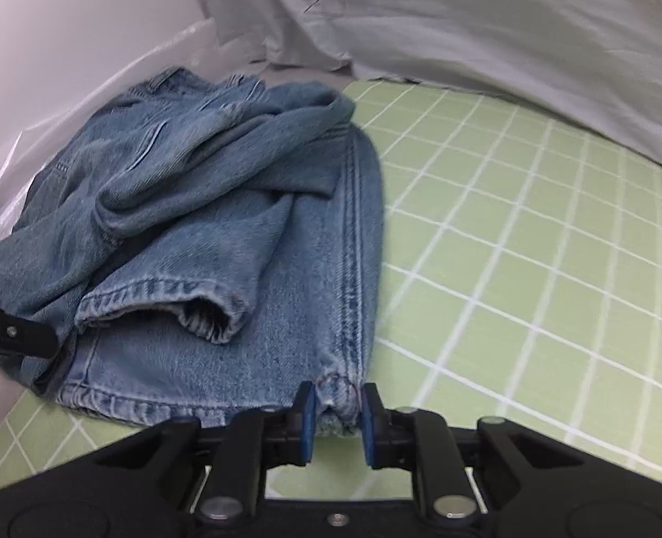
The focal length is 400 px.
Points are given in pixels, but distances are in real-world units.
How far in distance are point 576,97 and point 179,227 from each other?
368mm

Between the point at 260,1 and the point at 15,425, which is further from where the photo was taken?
the point at 260,1

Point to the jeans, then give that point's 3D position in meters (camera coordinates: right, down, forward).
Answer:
[226, 244], at (-0.059, -0.014, 0.219)

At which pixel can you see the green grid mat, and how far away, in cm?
(574,298), 20.2 cm

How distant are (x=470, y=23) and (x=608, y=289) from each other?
29.3 cm

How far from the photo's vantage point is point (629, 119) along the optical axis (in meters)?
0.279

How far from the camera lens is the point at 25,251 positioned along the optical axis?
0.264m

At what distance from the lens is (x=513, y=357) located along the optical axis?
0.186 meters

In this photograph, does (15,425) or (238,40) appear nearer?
(15,425)

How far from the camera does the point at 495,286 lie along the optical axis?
0.217 meters

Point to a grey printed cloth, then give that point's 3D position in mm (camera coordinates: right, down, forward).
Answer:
(494, 4), at (153, -258, 295)

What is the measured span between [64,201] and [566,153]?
0.450 metres

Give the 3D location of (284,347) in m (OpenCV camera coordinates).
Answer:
(-0.024, 0.040, 0.202)

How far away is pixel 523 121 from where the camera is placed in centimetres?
33.2

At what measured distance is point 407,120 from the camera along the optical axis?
349 mm

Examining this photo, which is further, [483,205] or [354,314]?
[483,205]

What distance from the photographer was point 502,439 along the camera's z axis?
2.88 inches

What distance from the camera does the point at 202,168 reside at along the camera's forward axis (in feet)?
0.777

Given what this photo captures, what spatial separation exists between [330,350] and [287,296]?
45 millimetres

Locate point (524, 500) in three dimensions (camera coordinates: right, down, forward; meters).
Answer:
(0.031, 0.037, 0.050)
